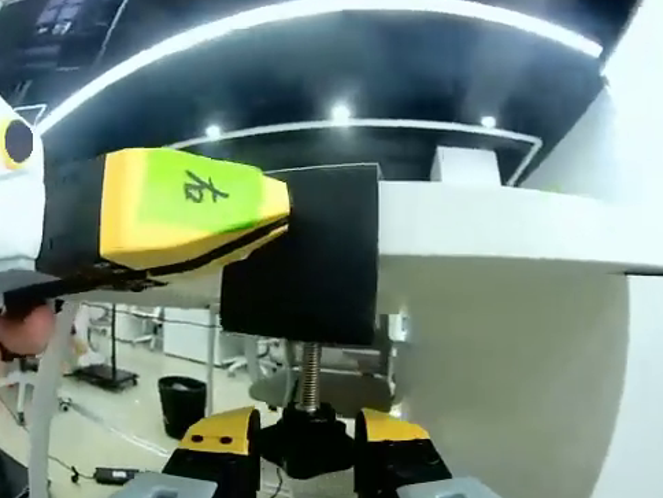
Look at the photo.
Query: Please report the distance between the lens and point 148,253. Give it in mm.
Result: 54
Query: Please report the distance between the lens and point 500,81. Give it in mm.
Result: 2365
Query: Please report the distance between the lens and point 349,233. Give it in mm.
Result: 82
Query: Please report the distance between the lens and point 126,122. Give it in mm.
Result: 2775
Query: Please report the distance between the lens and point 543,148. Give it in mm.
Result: 2999
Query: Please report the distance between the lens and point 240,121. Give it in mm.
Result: 3180
